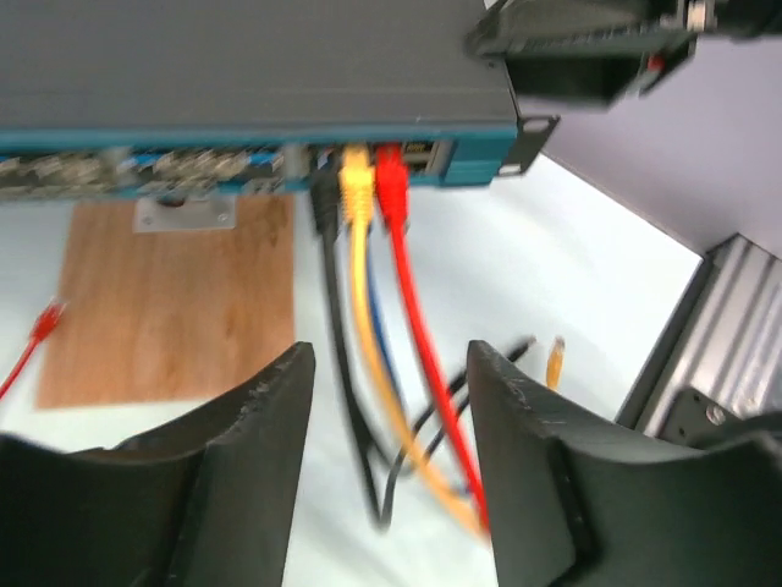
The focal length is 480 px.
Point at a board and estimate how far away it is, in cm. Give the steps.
Pixel: (171, 306)
Edge pixels: (67, 305), (292, 297)
Size in pixels = √((292 - 67)² + (305 - 297)²) = 225 px
Physical size ≈ 20.8 cm
Distance from the camera = focal length × physical size / size in pixels = 480 × 20.8 / 225 = 44.4 cm
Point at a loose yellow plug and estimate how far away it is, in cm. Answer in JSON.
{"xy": [556, 360], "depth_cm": 47.5}
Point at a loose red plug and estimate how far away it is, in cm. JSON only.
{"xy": [47, 321], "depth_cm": 42.9}
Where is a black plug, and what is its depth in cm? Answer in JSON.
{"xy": [323, 202], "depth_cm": 19.0}
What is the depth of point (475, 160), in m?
0.216
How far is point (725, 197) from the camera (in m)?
0.543
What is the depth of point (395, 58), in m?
0.203
